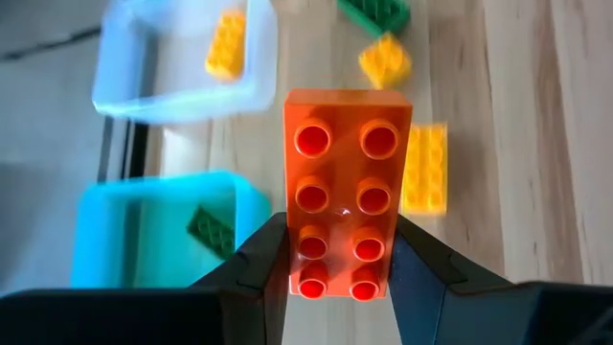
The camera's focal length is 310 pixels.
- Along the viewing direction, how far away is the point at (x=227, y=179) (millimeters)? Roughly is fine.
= 260
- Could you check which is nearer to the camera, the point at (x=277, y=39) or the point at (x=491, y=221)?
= point at (x=491, y=221)
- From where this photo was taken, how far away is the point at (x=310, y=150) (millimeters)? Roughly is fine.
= 77
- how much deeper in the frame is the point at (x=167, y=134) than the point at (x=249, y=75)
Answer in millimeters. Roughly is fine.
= 105
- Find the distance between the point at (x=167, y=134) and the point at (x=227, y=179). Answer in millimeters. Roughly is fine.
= 151
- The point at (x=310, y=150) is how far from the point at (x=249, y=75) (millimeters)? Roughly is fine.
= 203
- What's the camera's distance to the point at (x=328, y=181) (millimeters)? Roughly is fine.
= 81
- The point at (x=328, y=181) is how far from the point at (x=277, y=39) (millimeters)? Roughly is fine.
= 280
